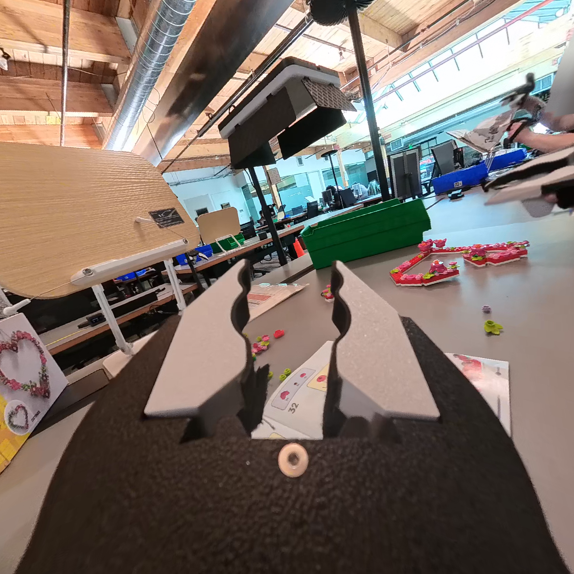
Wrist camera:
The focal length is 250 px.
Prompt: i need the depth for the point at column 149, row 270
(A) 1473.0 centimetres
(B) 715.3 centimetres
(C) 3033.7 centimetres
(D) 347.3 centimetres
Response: (D) 347.3 centimetres

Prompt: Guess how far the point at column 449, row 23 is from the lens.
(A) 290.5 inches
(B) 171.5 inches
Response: (B) 171.5 inches

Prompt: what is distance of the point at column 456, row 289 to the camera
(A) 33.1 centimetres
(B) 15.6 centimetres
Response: (A) 33.1 centimetres

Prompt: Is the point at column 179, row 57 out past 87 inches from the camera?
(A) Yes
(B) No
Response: (A) Yes

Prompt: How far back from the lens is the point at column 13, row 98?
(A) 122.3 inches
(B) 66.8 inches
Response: (A) 122.3 inches

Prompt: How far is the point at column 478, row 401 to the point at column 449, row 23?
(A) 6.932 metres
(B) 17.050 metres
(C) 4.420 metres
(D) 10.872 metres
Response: (A) 6.932 metres

